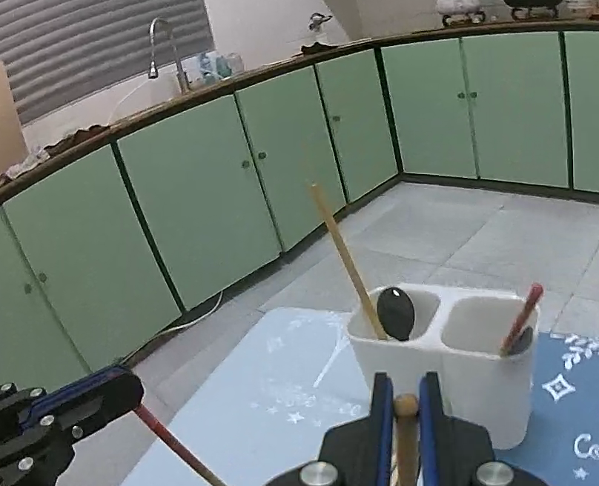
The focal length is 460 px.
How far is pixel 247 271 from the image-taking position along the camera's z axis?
180.2 cm

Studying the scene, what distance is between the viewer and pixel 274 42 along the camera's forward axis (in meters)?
2.355

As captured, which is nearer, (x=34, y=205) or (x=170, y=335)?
(x=34, y=205)

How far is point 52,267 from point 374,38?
5.878 ft

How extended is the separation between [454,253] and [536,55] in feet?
2.874

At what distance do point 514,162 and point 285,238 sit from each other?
1065mm

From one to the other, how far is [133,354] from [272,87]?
1.133 m

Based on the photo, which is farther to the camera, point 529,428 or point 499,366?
point 529,428

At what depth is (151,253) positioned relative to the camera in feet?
5.107

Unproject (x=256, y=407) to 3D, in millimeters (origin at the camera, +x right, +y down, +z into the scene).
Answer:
(-53, 179, 481)

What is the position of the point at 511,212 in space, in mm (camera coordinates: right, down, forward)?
(878, -136, 1757)

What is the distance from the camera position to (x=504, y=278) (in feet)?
4.511

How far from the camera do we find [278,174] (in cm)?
182.4

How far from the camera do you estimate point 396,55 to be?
2.037 meters

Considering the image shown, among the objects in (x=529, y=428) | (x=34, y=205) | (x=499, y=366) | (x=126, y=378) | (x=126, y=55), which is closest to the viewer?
(x=126, y=378)

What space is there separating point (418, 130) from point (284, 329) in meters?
1.820

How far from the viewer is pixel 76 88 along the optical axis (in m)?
1.754

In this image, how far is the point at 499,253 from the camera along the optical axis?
1.511 m

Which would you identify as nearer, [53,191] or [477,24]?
[53,191]

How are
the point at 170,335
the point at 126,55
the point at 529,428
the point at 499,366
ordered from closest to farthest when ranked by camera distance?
the point at 499,366, the point at 529,428, the point at 170,335, the point at 126,55

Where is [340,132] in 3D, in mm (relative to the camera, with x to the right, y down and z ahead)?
(176, -508, 2045)

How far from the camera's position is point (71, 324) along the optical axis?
4.565 ft

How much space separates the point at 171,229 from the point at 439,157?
132.7 cm
